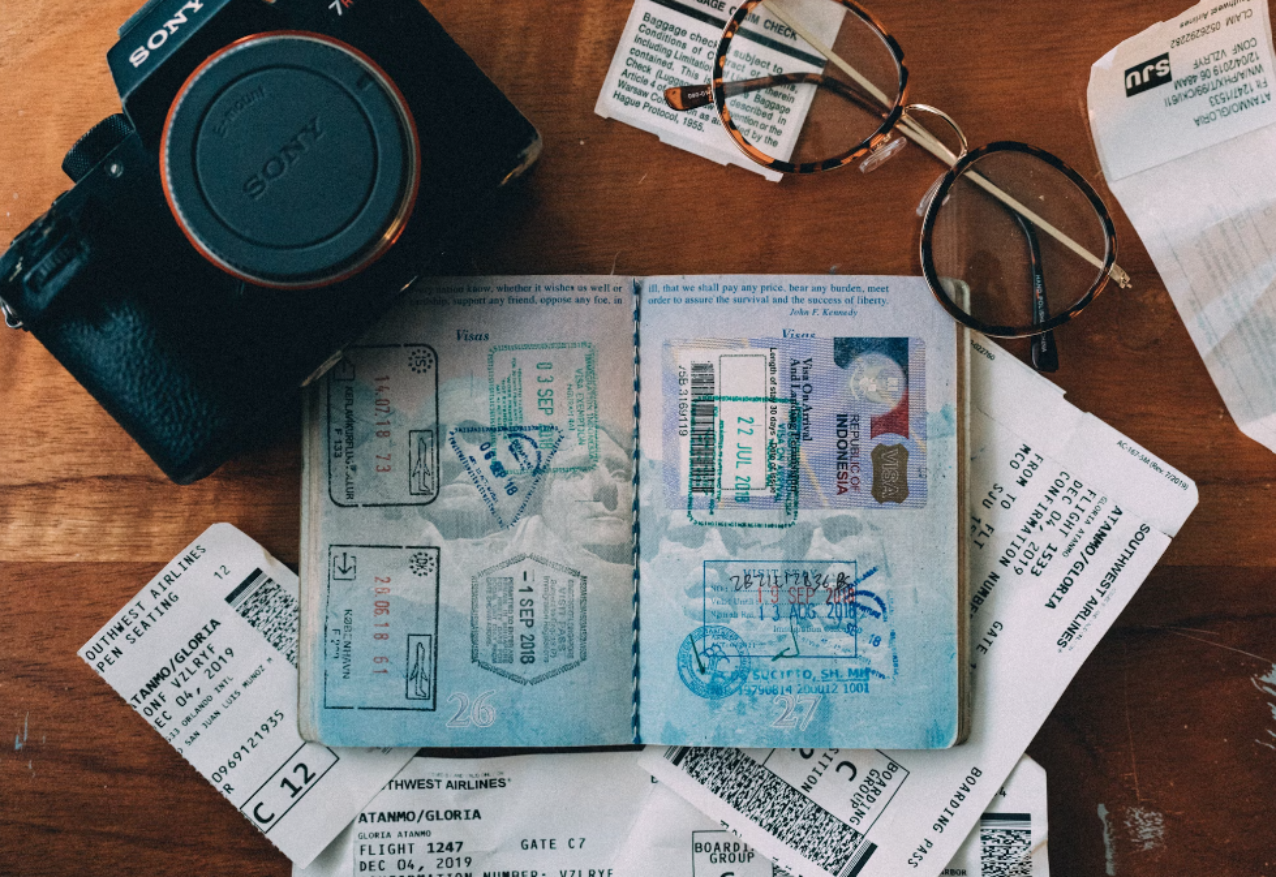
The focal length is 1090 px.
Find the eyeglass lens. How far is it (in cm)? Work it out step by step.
Position in the image: (1015, 241)
Edges: (989, 153), (1039, 325)
Apparent size = sqrt((1039 - 989)^2 + (325 - 153)^2) = 179 px
Physical size ≈ 4.9 cm
Depth = focal length * physical size / apparent size = 1090 * 4.9 / 179 = 29.8 cm
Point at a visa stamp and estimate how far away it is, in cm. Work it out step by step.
Position in the image: (794, 426)
Edges: (664, 434), (924, 418)
Apparent size = sqrt((924 - 664)^2 + (434 - 418)^2) = 260 px
Physical size ≈ 7.1 cm
Depth = focal length * physical size / apparent size = 1090 * 7.1 / 260 = 29.8 cm
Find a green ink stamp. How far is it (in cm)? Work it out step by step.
Position in the image: (549, 395)
Edges: (503, 344), (597, 461)
Apparent size = sqrt((597 - 503)^2 + (461 - 344)^2) = 150 px
Physical size ≈ 4.1 cm
Depth = focal length * physical size / apparent size = 1090 * 4.1 / 150 = 29.8 cm
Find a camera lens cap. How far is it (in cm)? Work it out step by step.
Position in the image: (291, 159)
Edges: (181, 89), (398, 232)
Apparent size = sqrt((398 - 181)^2 + (232 - 89)^2) = 260 px
Physical size ≈ 5.8 cm
Depth = focal length * physical size / apparent size = 1090 * 5.8 / 260 = 24.3 cm
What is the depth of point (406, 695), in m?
0.29
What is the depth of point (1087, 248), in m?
0.30
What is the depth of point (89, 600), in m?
0.30
